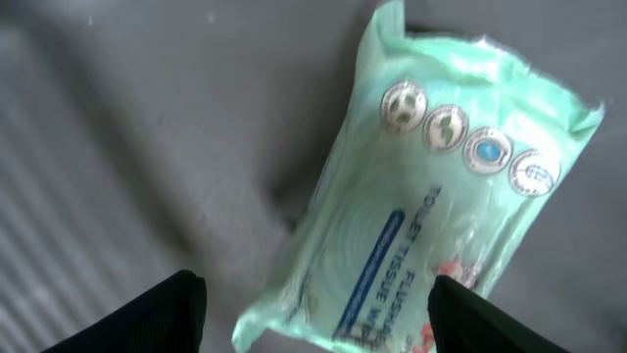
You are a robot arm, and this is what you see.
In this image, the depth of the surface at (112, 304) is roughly 142 mm.
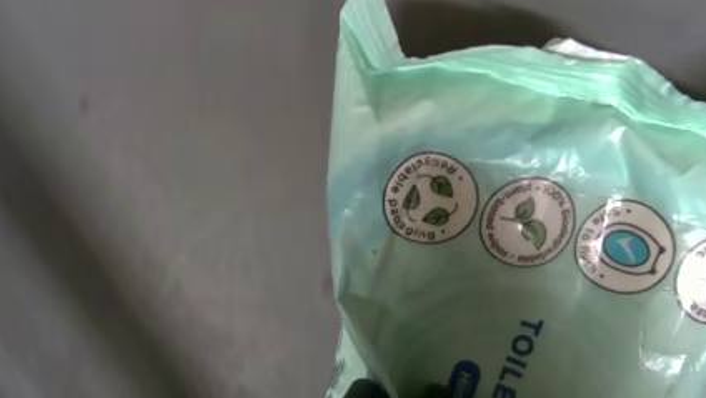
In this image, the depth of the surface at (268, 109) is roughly 104 mm.
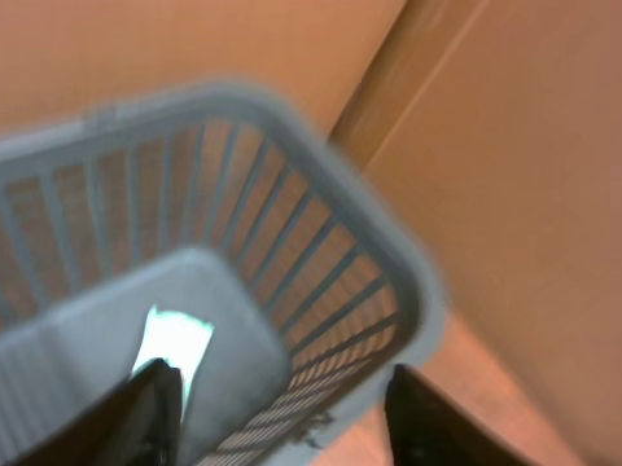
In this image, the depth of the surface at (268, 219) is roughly 450 mm.
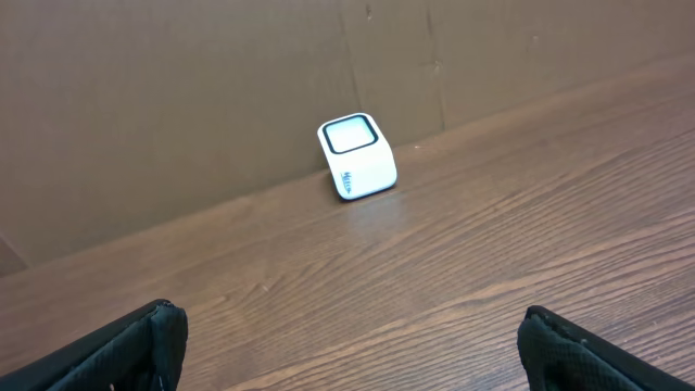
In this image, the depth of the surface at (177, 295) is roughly 418 mm.
